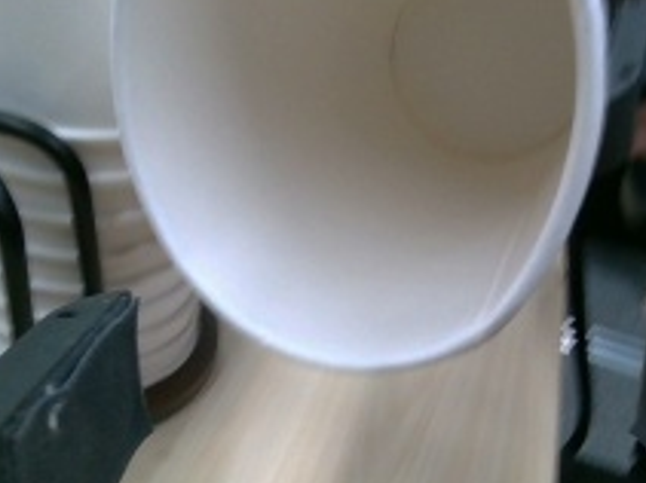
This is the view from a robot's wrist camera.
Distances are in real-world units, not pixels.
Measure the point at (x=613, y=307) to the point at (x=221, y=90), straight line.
Estimated: 1.572 m.
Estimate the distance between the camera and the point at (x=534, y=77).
Somewhere near 0.180 m.
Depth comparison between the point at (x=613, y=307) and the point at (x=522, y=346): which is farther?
Looks like the point at (x=613, y=307).
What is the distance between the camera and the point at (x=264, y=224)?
0.141 m or so.
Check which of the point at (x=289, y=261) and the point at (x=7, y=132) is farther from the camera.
The point at (x=7, y=132) sits farther back.
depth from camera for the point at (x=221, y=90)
0.142 m or so.
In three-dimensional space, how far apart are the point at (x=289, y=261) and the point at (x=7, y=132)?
I get 0.091 m.
